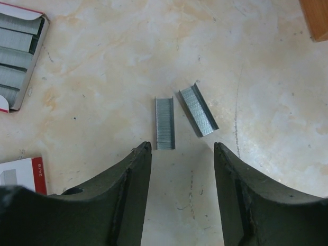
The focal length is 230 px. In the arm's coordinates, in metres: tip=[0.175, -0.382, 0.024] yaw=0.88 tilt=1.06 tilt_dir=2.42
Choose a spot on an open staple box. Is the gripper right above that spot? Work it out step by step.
Open staple box: pixel (2, 56)
Spot straight below the gripper: (181, 149)
Offset right in the picture ≈ -0.122 m
Offset up in the picture ≈ 0.061 m
Picture right, in the arm's axes = (cos(yaw), sin(yaw)) = (cos(0.88), sin(0.88)) = (0.637, 0.771)
Picture up, in the arm's axes = (-sin(yaw), cos(yaw)) = (-0.771, 0.637)
Move = offset right * picture right + offset up * picture up = -0.122 * (0.637, 0.771) + 0.061 * (-0.771, 0.637) = (-0.125, -0.055) m
Goal = tip + move = (0.175, -0.382) + (-0.125, -0.055) = (0.050, -0.437) m
Distance to move = sqrt((-0.125)^2 + (-0.055)^2) = 0.137 m
Lined up (within 0.02 m)? 0.137 >= 0.02, so no
